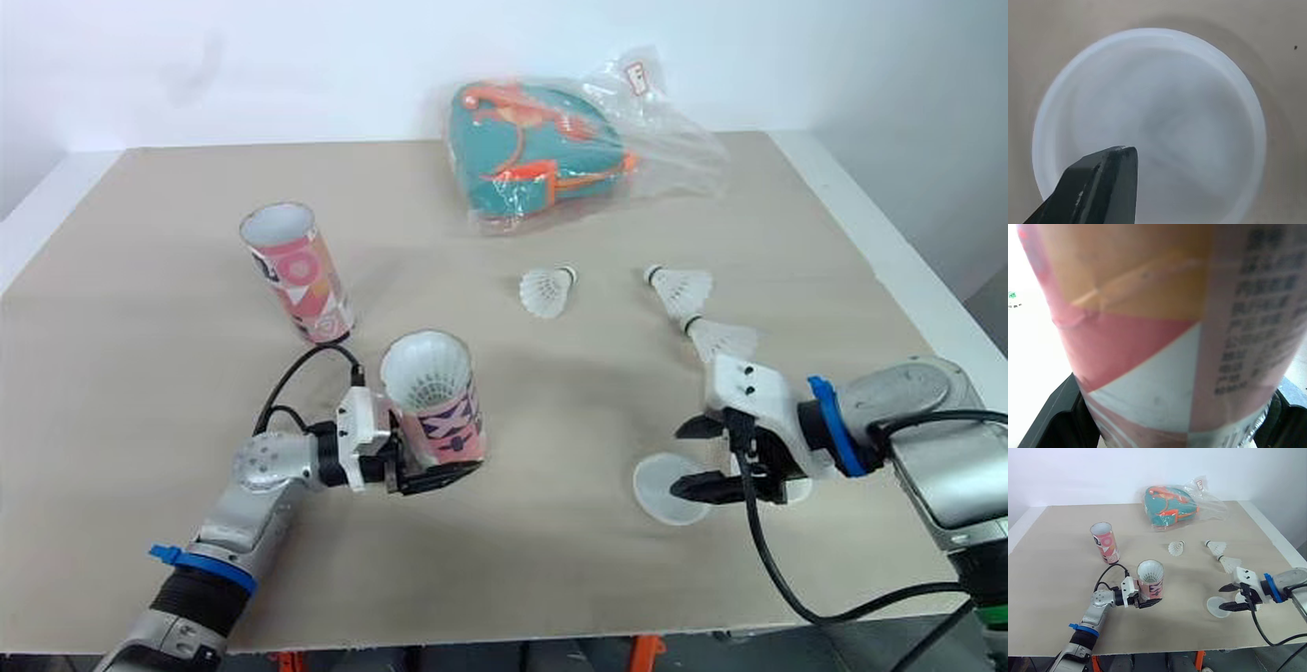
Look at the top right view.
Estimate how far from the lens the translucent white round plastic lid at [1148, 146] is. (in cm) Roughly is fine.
10cm
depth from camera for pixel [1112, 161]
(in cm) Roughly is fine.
9cm
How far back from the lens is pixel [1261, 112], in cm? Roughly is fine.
10cm
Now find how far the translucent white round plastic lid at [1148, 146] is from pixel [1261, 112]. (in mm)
35mm
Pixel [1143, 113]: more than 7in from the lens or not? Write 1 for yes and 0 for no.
0
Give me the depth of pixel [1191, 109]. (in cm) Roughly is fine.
10cm
